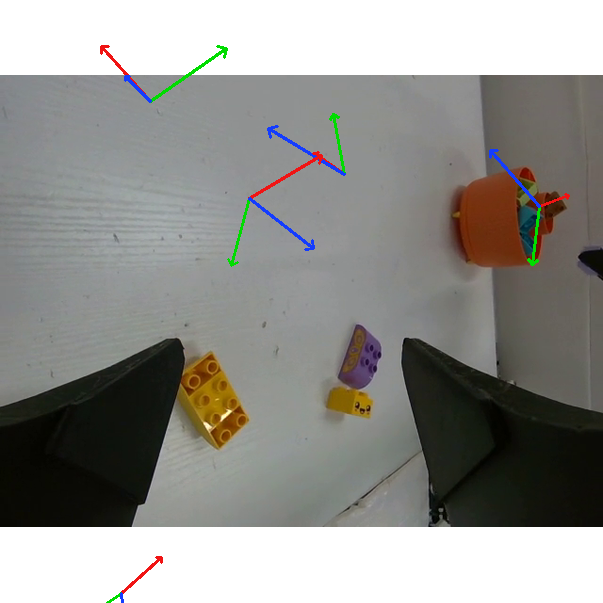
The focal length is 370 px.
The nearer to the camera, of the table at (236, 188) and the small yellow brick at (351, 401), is the table.
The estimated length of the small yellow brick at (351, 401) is 4.5cm.
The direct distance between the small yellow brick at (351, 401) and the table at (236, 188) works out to 21.7cm.
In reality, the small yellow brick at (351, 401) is 2.4cm wide.
